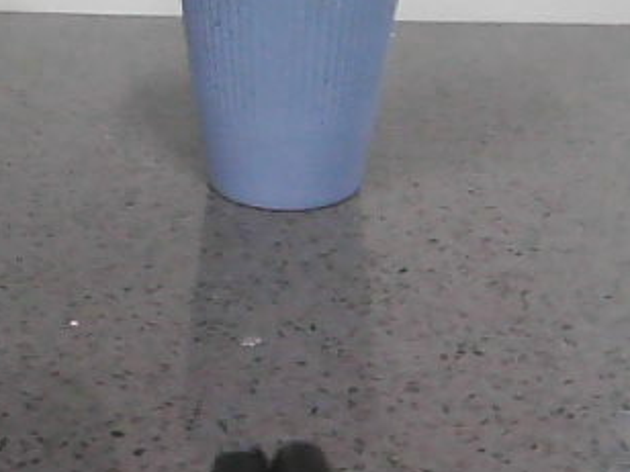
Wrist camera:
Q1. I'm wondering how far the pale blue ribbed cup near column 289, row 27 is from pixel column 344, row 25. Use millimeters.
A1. About 17mm.

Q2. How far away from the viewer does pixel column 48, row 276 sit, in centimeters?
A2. Around 29.5cm.

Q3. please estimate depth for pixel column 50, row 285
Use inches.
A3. 11.5in, roughly.

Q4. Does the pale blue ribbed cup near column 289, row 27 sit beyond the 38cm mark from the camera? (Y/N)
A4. N

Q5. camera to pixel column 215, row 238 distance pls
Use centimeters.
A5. 32.1cm.

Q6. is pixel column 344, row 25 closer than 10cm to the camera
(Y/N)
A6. N

